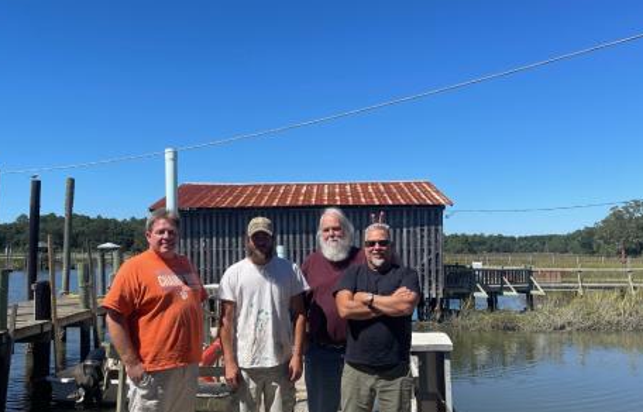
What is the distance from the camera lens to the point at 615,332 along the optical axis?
75.4 feet

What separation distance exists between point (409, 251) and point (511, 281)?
7.90 meters

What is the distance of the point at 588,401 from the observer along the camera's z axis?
13.8 meters

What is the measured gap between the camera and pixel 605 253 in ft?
246

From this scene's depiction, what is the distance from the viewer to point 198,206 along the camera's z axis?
21.3m

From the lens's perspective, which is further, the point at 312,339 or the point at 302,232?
the point at 302,232

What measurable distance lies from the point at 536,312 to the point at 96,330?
16.3 m

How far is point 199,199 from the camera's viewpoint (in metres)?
22.1

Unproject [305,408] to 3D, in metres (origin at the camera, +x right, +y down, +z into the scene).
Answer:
(-0.22, 2.75, 8.56)

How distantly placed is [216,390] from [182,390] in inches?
218

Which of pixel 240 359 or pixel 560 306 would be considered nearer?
pixel 240 359

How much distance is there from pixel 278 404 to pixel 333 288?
0.76 m

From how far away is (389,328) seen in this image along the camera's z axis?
3594 millimetres

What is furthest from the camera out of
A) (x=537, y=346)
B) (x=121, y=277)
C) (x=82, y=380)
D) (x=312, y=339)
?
(x=537, y=346)

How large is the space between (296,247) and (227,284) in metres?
17.7

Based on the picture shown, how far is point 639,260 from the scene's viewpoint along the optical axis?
42.3 m

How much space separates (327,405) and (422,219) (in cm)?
1808

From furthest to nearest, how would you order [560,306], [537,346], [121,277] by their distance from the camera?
[560,306] > [537,346] > [121,277]

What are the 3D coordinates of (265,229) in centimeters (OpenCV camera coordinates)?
(-33, 14, 374)

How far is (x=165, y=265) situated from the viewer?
3.58m

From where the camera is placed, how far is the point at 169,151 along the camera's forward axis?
6.04 m

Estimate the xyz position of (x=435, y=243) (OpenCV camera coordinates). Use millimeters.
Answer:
(3885, 1290, 21945)

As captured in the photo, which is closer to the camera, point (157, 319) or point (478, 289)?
point (157, 319)
